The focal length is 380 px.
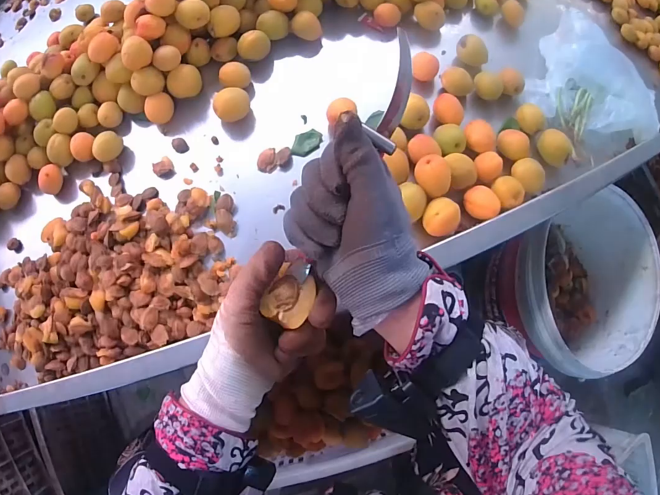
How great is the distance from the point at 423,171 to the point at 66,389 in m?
0.468

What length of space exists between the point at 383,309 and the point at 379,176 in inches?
3.41

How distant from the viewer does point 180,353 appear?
0.361m

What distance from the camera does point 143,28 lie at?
0.375 meters

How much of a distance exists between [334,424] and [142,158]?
0.486 meters

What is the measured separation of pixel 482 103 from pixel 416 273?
1.181 ft

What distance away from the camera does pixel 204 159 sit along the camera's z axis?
0.446m

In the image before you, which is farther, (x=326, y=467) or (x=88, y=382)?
(x=326, y=467)

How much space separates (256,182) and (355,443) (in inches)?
16.49

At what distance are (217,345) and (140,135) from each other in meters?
0.364

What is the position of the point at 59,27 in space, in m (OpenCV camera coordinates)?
(-0.525, -0.457, 0.522)

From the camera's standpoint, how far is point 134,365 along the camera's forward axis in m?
0.350

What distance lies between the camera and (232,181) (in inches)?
17.30

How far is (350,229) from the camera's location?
0.240 m

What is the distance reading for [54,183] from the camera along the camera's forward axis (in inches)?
16.29

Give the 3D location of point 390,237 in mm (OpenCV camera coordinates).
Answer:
(38, -6, 233)

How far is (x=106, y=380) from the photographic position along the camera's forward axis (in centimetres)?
33.9

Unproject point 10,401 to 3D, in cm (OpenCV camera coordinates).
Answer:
(-38.7, 20.0, 31.7)

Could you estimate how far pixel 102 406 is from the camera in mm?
708
